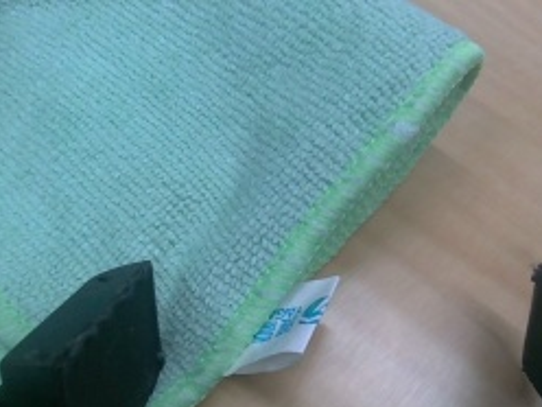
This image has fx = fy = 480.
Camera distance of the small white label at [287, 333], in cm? 9.1 cm
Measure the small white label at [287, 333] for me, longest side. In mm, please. 24 mm
